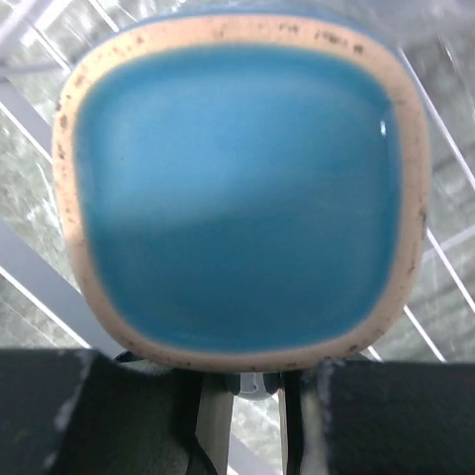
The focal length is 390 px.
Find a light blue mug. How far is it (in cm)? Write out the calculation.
Pixel: (241, 198)
Edges: (57, 207), (430, 169)
Apparent span = √((430 − 57)² + (207 − 169)²) = 375 px
Physical span ≈ 5.1 cm
Distance from the camera = focal length × physical span / apparent span = 390 × 5.1 / 375 = 5.3 cm
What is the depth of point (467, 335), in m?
0.244
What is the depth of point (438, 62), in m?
0.177
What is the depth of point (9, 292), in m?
0.269
